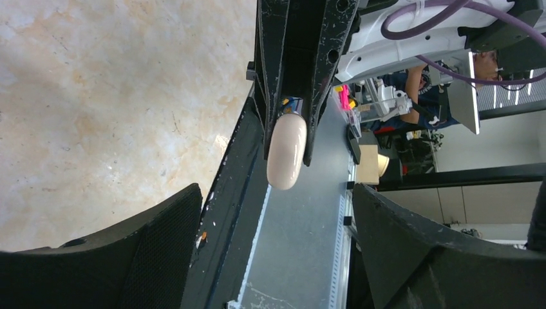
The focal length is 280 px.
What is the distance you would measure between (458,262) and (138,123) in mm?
334

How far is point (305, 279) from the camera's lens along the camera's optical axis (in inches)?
23.55

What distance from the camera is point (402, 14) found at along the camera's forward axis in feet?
1.060

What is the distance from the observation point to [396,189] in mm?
4283

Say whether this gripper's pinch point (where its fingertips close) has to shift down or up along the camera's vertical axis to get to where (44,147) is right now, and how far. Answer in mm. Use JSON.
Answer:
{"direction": "up", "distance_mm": 26}

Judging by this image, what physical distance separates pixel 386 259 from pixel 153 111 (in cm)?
32.0

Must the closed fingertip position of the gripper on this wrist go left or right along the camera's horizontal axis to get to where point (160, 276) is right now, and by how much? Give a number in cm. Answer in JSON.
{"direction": "left", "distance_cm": 4.0}

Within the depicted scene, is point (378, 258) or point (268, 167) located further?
point (268, 167)

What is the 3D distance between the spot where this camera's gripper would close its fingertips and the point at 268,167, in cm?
4.0

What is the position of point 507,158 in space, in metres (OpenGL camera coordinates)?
(3.325, -0.060, -3.972)

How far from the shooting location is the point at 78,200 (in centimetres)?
25.9

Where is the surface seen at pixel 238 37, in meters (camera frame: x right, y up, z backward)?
(-0.073, 0.219, -0.516)

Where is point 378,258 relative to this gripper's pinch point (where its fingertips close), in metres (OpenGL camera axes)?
(0.041, -0.022, 0.038)

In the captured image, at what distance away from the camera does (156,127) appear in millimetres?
342

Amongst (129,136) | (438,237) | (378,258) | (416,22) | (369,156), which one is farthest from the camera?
(369,156)

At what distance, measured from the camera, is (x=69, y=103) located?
264 mm

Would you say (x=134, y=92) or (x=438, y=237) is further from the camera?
(x=134, y=92)

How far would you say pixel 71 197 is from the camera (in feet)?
0.837

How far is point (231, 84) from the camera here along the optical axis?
480 mm

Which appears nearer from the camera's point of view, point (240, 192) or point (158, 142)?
point (158, 142)

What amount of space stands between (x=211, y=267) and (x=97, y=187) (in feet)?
0.613

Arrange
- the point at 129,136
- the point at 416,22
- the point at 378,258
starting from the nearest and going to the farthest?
the point at 378,258
the point at 129,136
the point at 416,22

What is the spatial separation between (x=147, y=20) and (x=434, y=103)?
1.465m

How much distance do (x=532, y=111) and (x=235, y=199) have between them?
5.141 metres

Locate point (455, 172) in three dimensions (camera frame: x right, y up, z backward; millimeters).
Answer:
(2570, -264, -3984)

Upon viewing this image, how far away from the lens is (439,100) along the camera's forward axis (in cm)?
136.4

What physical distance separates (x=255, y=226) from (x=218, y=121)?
0.187m
